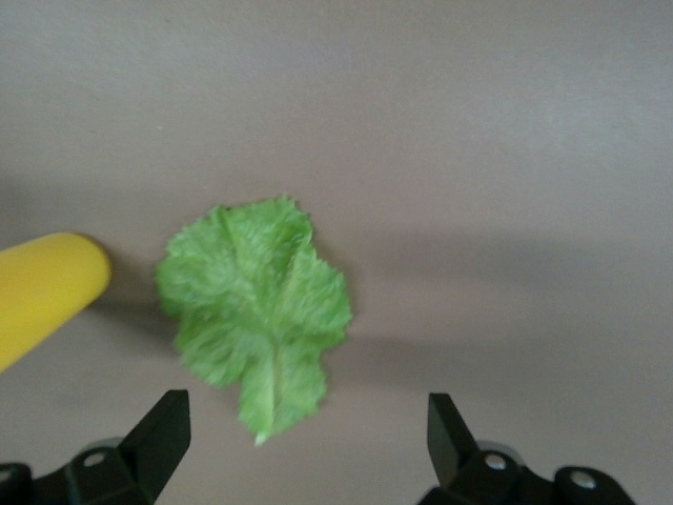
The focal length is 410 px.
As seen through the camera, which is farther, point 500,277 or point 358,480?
point 358,480

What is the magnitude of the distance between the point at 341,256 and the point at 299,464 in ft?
0.564

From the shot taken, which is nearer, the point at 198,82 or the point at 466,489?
the point at 466,489

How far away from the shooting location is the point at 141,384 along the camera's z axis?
11.56 inches

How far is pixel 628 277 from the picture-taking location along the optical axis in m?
0.282

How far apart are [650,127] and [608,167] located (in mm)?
34

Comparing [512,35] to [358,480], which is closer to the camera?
[512,35]

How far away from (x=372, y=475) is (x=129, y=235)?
255 mm

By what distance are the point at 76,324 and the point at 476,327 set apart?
0.281 m

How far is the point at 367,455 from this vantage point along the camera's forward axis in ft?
1.034

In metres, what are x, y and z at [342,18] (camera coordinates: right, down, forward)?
(0.002, -0.137, 0.234)

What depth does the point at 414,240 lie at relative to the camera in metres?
0.270

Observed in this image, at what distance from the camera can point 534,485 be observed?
10.2 cm

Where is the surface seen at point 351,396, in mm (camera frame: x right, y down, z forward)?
(9, 105, 300)

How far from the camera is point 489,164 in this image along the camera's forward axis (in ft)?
0.850

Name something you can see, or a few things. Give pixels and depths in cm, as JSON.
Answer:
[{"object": "leaf", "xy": [256, 316], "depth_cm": 24.8}]

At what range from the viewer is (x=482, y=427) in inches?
12.24

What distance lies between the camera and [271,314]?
0.811 ft
